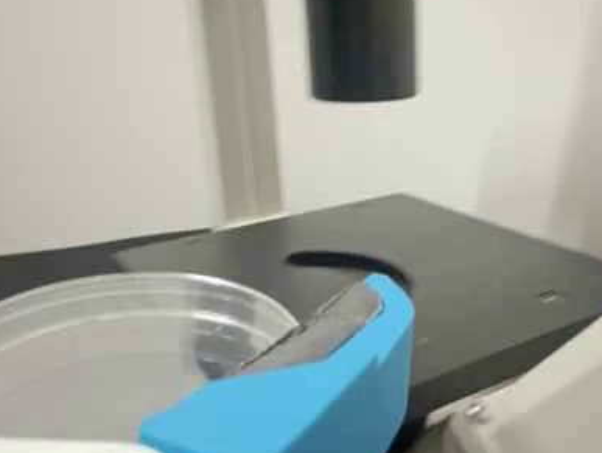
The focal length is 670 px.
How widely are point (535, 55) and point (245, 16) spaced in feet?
0.662

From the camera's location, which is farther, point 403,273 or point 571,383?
point 403,273

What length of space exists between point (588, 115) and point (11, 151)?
70.5 cm

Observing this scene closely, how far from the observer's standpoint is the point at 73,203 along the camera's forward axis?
0.906 m

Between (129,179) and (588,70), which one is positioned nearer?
(588,70)

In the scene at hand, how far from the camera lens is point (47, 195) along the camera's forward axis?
0.898 meters

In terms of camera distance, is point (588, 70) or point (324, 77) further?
point (588, 70)

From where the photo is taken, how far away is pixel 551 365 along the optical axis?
0.619 feet

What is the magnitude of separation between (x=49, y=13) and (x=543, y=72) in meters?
0.621

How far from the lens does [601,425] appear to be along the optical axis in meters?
0.168

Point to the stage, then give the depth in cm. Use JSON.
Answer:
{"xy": [490, 280], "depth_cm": 27.7}

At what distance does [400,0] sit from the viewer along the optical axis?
0.246 meters

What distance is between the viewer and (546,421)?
0.608 feet

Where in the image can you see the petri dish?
(100, 349)

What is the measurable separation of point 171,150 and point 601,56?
609 mm

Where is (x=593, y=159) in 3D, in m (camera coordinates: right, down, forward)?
(0.188, -0.043, 0.421)

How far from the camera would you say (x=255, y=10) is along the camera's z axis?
0.374 meters

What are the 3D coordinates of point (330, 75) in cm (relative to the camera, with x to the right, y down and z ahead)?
(1.1, -5.7, 25.5)

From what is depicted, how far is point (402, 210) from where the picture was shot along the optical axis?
37.6 centimetres
